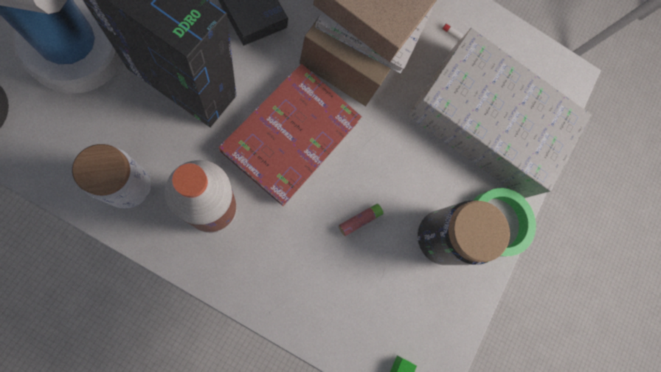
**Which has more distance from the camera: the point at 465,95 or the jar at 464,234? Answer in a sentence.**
It would be the point at 465,95.

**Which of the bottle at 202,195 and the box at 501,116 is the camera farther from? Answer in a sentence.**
That's the box.

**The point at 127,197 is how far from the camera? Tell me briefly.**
About 0.509m from the camera.

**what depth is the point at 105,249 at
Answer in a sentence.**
The camera is 1.148m from the point at 105,249.

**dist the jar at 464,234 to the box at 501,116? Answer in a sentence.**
It's about 0.203m.

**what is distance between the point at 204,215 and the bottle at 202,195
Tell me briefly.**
About 0.032m, straight-line.

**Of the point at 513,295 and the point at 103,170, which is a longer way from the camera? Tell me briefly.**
The point at 513,295.

